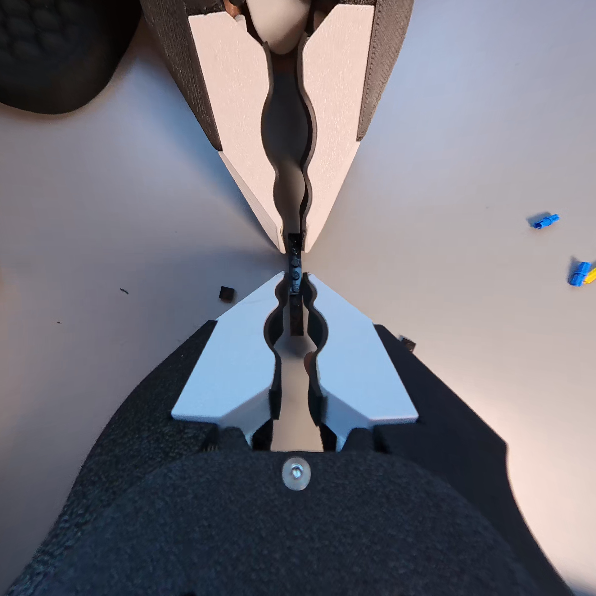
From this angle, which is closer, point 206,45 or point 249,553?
point 249,553

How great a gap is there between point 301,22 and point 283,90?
0.238ft

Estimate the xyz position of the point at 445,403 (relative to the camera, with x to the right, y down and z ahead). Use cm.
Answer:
(4.0, 2.8, 6.7)

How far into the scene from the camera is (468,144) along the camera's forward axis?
16.8cm

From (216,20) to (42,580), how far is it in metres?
0.148

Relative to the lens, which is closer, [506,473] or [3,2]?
[506,473]

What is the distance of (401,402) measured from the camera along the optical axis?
0.220 feet

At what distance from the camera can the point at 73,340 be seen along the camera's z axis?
0.160 metres

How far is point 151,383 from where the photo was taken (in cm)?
7.1

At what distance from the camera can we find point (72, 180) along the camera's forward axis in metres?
0.165

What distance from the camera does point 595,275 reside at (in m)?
0.159

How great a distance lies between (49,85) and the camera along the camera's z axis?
6.09 inches

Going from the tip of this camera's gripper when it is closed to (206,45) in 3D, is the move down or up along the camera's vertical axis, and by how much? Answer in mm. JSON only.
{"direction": "up", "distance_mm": 76}

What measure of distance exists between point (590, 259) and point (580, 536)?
0.173 m

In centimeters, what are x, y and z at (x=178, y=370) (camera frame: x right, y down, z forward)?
(-3.6, 2.2, 7.5)

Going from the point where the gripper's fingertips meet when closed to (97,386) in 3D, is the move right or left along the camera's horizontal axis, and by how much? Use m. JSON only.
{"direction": "left", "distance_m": 0.127}

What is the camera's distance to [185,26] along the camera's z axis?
86 mm

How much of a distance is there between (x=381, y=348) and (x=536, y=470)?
16.7cm

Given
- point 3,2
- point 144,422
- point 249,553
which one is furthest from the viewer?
point 3,2

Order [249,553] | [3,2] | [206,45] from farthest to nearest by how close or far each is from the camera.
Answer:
[3,2] > [206,45] > [249,553]

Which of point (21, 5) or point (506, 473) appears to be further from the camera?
point (21, 5)

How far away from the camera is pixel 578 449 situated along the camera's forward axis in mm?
157

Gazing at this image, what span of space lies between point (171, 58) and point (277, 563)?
14.5cm

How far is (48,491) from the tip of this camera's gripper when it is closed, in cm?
20.4

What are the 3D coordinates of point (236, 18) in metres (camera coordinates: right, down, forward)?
(-0.024, -0.108, 0.097)

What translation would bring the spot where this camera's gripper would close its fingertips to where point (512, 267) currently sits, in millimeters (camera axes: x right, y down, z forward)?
(140, -5, 10)

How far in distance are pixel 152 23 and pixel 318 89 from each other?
6.0 cm
